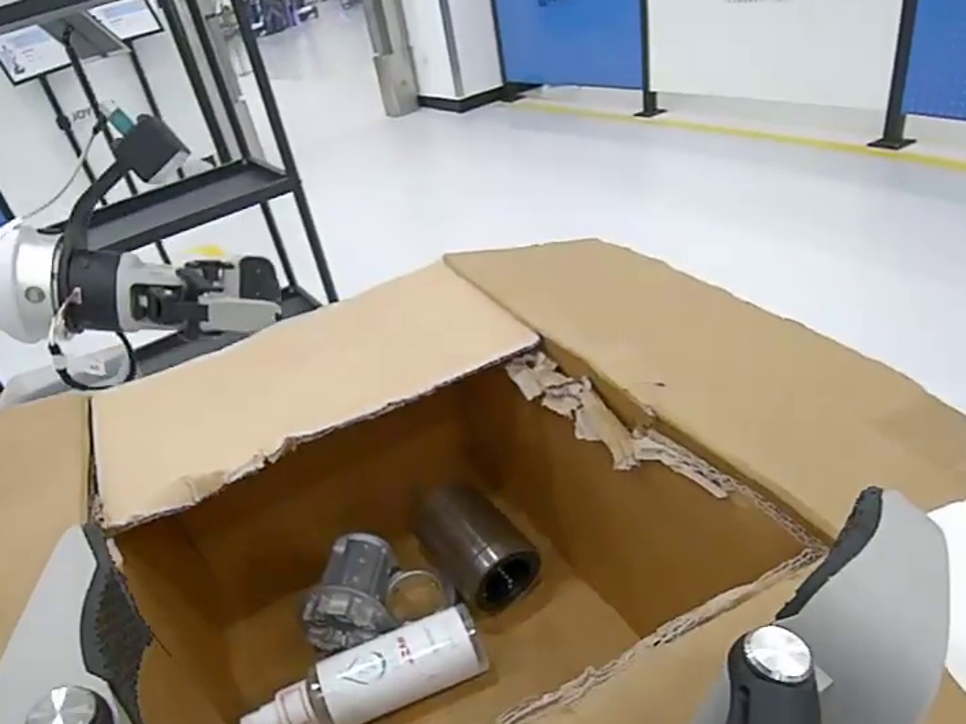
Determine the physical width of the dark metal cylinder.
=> Close to 5.1 cm.
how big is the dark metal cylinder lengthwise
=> It comes to about 8.7 cm.
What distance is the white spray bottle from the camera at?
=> Its depth is about 33.9 cm.
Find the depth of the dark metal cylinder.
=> Roughly 37.4 cm.
